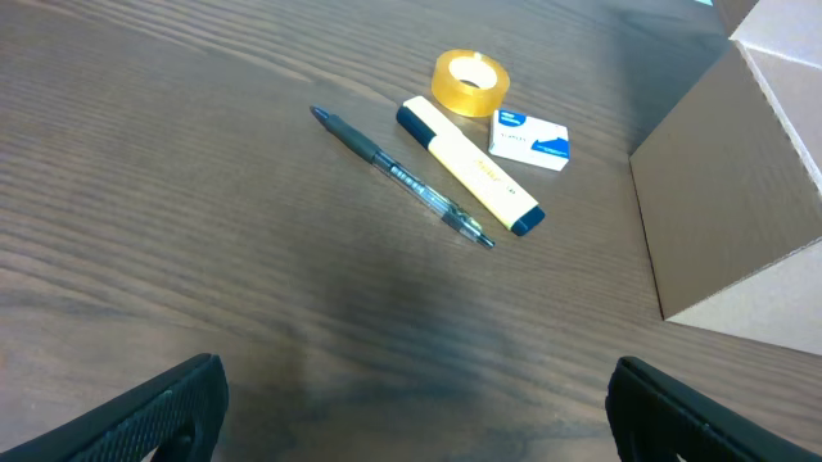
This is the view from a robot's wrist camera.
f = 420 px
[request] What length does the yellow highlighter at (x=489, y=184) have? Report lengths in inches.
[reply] 4.6
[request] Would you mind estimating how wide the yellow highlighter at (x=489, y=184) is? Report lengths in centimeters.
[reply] 2.3
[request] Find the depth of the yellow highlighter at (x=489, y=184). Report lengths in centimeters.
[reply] 25.3
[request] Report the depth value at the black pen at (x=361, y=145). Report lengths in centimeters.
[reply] 25.4
